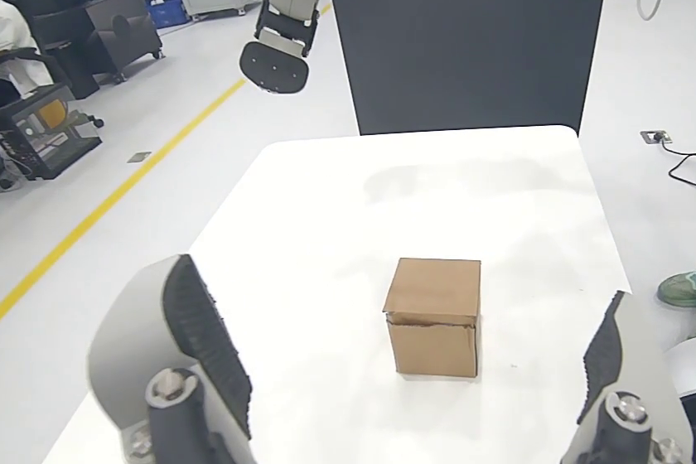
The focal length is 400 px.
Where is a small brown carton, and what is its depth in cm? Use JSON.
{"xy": [432, 300], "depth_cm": 34.5}
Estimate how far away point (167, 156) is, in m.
2.428
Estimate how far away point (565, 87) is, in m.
1.172
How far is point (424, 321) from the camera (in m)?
0.339
